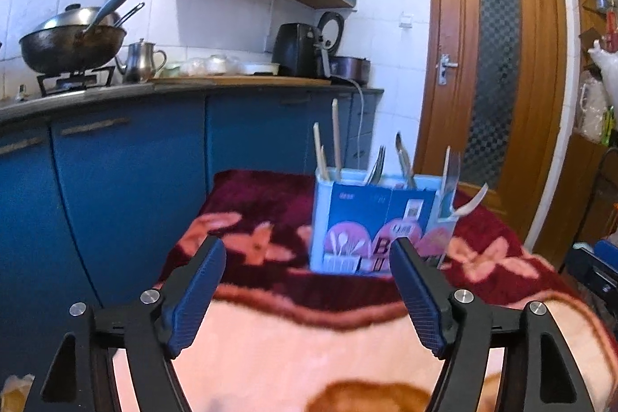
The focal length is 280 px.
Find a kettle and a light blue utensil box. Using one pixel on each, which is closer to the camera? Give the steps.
Kettle: pixel (138, 68), depth ≈ 78.6 cm
Light blue utensil box: pixel (356, 221), depth ≈ 30.1 cm
Compare the depths: 30.1 < 78.6
Closer to the camera: light blue utensil box
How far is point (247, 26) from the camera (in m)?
1.272
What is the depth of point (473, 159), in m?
1.411
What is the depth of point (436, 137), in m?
1.494
